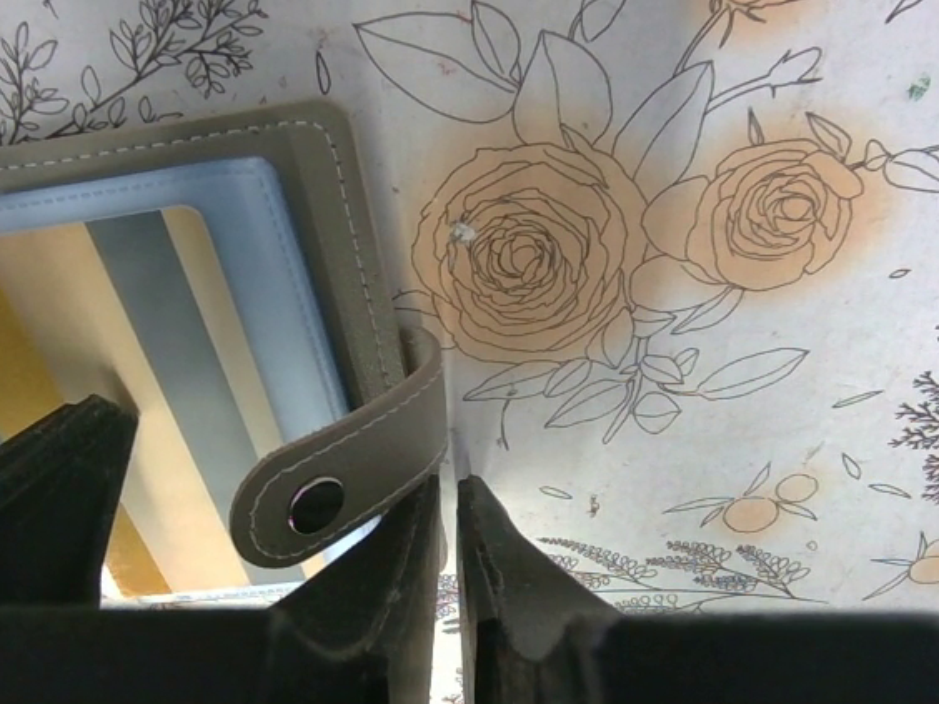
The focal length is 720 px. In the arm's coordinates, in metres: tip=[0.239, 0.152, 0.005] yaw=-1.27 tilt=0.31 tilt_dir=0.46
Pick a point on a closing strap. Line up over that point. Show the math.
Closing strap: at (345, 471)
Going straight down, the gripper lands at: (446, 480)
Gap right in the image ≈ -0.013 m
Gap up in the image ≈ 0.028 m
Image right, in the arm's axes = (cos(yaw), sin(yaw)) = (cos(-1.27), sin(-1.27)) = (0.296, -0.955)
Image up, in the arm's axes = (-sin(yaw), cos(yaw)) = (0.955, 0.296)
Move = gap right × image right + gap up × image up = -0.013 × (0.296, -0.955) + 0.028 × (0.955, 0.296) = (0.023, 0.021) m
Target = tip + move = (0.239, 0.152) + (0.023, 0.021) = (0.262, 0.173) m
Length of the move = √(0.023² + 0.021²) = 0.031 m
Lined up before the move (within 0.02 m)? 0.031 ≥ 0.02, so no
